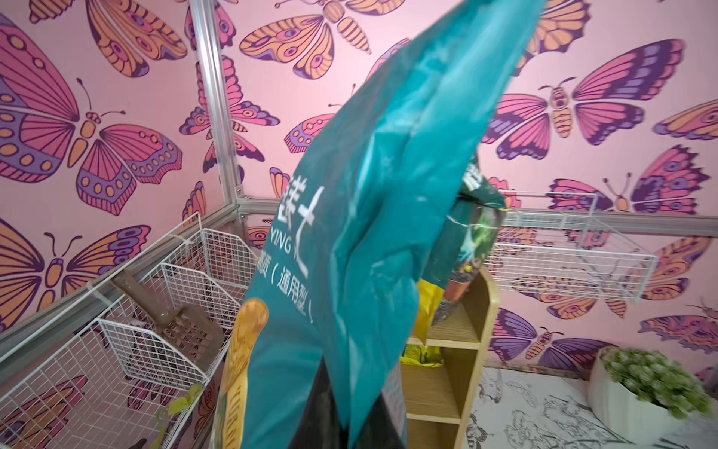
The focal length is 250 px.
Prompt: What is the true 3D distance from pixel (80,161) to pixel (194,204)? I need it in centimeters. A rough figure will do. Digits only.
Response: 20

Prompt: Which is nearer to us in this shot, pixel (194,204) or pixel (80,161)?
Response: pixel (80,161)

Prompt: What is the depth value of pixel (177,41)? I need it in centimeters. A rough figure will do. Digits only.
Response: 47

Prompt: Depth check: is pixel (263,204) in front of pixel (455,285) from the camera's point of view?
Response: No.

